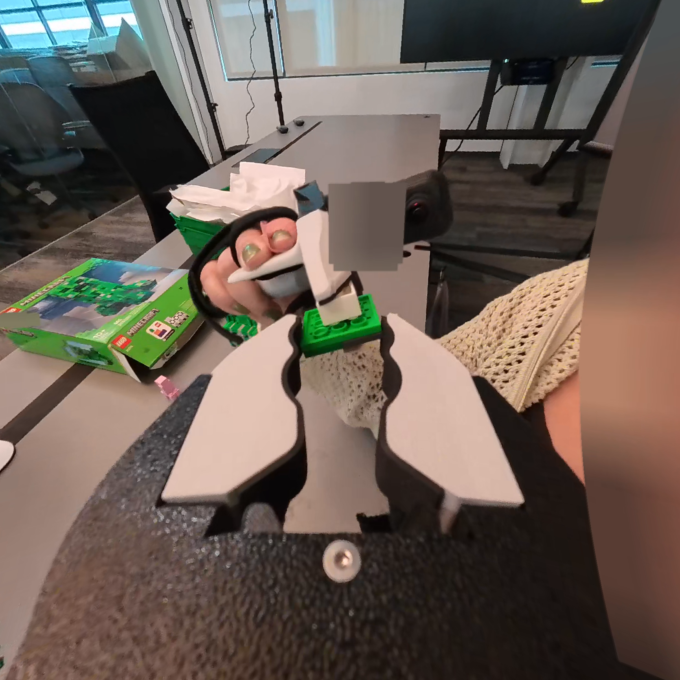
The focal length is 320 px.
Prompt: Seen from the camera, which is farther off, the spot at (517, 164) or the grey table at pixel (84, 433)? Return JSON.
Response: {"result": "spot at (517, 164)"}

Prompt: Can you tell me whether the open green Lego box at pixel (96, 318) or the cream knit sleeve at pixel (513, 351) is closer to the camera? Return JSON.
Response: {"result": "cream knit sleeve"}

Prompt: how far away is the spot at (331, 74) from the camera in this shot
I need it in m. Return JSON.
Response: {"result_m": 3.43}

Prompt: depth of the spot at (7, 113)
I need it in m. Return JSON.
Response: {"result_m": 2.50}

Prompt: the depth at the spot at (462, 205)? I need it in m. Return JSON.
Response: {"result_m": 2.71}

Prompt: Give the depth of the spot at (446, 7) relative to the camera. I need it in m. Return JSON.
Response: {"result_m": 1.95}

